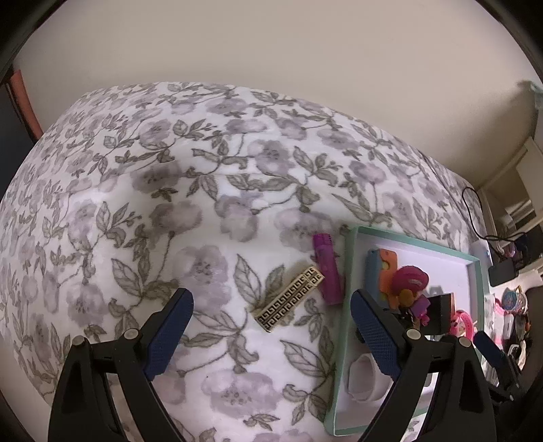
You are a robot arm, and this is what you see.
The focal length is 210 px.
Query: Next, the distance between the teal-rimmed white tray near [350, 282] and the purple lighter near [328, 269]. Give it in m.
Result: 0.031
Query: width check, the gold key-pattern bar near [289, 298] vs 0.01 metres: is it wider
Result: Yes.
